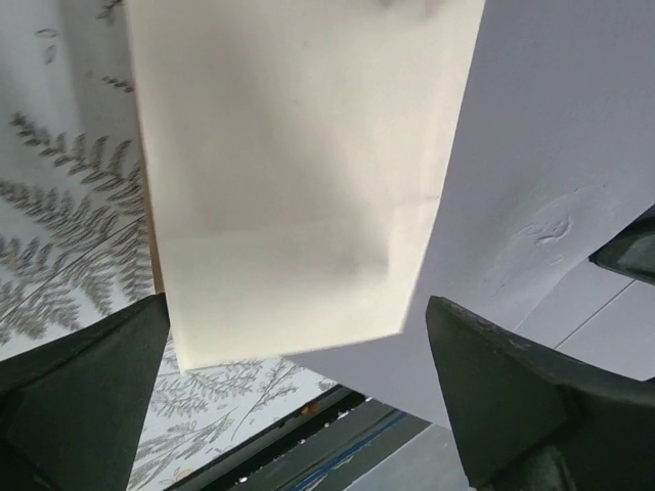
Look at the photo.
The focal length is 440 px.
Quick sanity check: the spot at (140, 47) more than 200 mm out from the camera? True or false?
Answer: False
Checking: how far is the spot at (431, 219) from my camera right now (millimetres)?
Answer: 153 mm, roughly.
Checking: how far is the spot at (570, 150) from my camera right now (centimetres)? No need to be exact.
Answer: It's about 14 cm away.
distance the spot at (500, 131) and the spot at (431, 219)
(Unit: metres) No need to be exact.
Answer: approx 0.04 m
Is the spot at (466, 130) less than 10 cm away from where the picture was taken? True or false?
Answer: False
